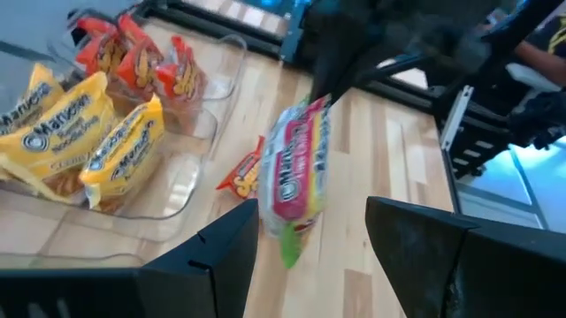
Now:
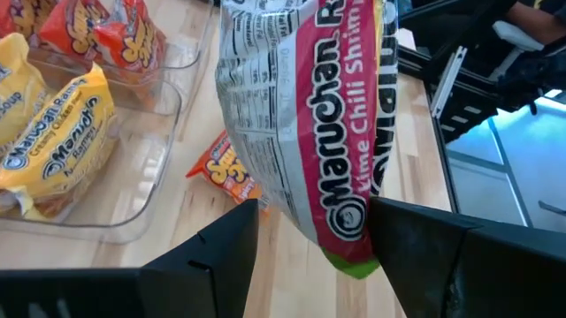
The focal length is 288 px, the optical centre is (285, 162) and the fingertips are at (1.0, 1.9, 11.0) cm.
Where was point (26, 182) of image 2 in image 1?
[100, 181]
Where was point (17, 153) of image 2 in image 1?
[97, 158]
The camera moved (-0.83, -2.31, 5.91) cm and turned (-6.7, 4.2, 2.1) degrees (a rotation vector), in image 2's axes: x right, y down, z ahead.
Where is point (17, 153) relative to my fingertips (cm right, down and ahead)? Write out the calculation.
In image 1: (97, 158)
Lens distortion: small
Without the rotation = (97, 158) rotated by (6.7, -4.2, -2.1) degrees = (63, 131)
Disparity in x = 63 − 17 = 46 px
Pixels from centre = 63 − 285 = -222 px
Depth = (focal length × move right − pixels from centre × move ahead) / disparity = (288 × (-0.83) − (-222) × 5.91) / 46 = (-239.04 − (-1312.02)) / 46 = 1072.98 / 46 = 23.3 cm
Right of the camera ≈ -22.1 cm
Down from the camera ≈ -0.7 cm
Offset = (right, down, depth) − fingertips = (-22.1, -0.7, 23.3) − (1.0, 1.9, 11.0) = (-23.1, -2.6, 12.3) cm
Between the fingers? no
